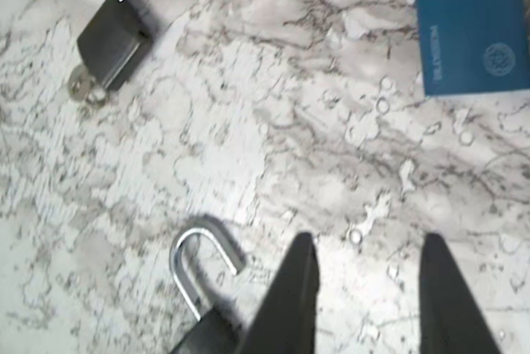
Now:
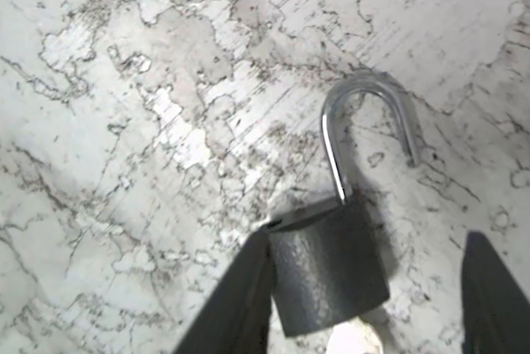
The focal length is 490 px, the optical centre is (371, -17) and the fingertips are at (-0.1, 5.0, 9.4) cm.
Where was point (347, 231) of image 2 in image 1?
[210, 340]
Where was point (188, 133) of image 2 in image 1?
[113, 314]
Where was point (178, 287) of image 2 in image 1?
out of view
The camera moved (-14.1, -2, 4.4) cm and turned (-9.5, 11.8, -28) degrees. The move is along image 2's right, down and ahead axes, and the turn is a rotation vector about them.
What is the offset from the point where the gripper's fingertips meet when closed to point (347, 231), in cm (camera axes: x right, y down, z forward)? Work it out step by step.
Match in image 1: (210, 340)
Lens distortion: small
Corrected for the turn = (210, 340) rotated by (9.5, -11.8, 28) degrees = (-29, 125)
Parallax in x = -29 - 347 = -376 px
Pixels from centre = -29 - 371 = -400 px
Depth = (focal length * move right - pixels from centre * move ahead) / parallax = (490 * (-14.1) - (-400) * 4.4) / (-376) = (-6909 - (-1760)) / (-376) = -5149 / (-376) = 13.7 cm
Right of the camera: about -0.7 cm
Down from the camera: about 6.5 cm
Offset = (right, down, depth) - fingertips = (-0.7, 6.5, 13.7) - (-0.1, 5.0, 9.4) = (-0.6, 1.5, 4.3) cm
Would the fingertips close on that exact spot? no
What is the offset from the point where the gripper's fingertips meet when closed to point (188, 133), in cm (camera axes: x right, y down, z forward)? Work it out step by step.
Match in image 1: (113, 314)
Lens distortion: small
Corrected for the turn = (113, 314) rotated by (9.5, -11.8, 28) degrees = (-130, 61)
Parallax in x = -130 - 188 = -318 px
Pixels from centre = -130 - 371 = -501 px
Depth = (focal length * move right - pixels from centre * move ahead) / parallax = (490 * (-14.1) - (-501) * 4.4) / (-318) = (-6909 - (-2204.4)) / (-318) = -4704.6 / (-318) = 14.8 cm
Right of the camera: about -5.5 cm
Down from the camera: about 4.3 cm
Offset = (right, down, depth) - fingertips = (-5.5, 4.3, 14.8) - (-0.1, 5.0, 9.4) = (-5.4, -0.7, 5.4) cm
Would the fingertips close on that exact spot? no
